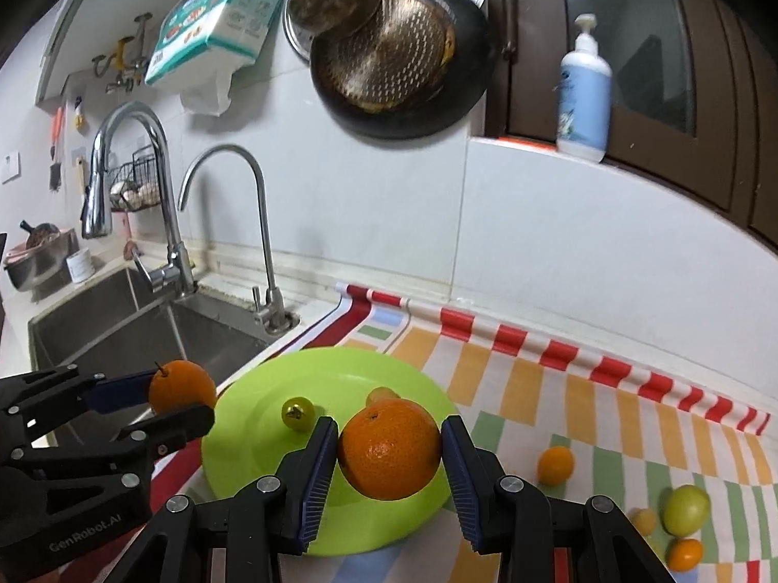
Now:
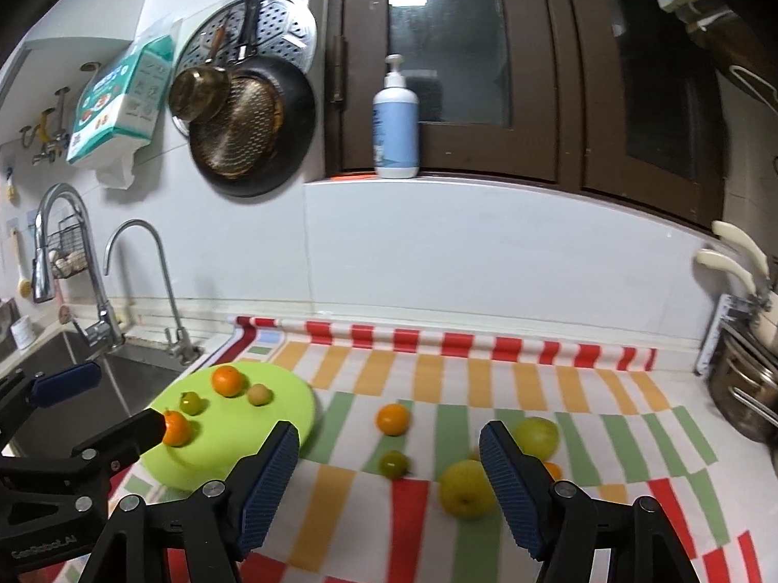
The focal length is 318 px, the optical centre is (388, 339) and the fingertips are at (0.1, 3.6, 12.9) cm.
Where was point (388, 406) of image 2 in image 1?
[553, 448]
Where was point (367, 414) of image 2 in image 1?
[521, 450]
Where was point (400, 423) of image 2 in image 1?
[568, 473]
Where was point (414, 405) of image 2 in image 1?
[571, 444]
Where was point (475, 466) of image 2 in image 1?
[637, 535]
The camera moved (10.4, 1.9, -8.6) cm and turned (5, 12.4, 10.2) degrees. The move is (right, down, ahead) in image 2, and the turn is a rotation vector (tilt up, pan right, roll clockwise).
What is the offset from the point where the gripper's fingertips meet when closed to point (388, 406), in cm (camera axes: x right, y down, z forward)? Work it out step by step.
Match in image 1: (553, 448)
Lens distortion: too large to triangulate
Depth ≈ 32.9 cm
Right of the camera ≈ 0.0 cm
Down from the camera ≈ 7.1 cm
Offset = (right, down, depth) - fingertips = (0.0, 7.1, 32.9) - (0.1, 3.6, 12.9) = (-0.1, 3.5, 20.0) cm
Would the fingertips close on that exact spot? no
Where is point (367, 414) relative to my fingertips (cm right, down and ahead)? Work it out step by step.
Match in image 1: (521, 450)
Lens distortion: too large to triangulate
Depth ≈ 35.8 cm
Right of the camera ≈ -2.4 cm
Down from the camera ≈ 8.7 cm
Offset = (right, down, depth) - fingertips = (-2.4, 8.7, 35.8) - (0.1, 3.6, 12.9) = (-2.5, 5.1, 22.9) cm
Would the fingertips close on that exact spot? no
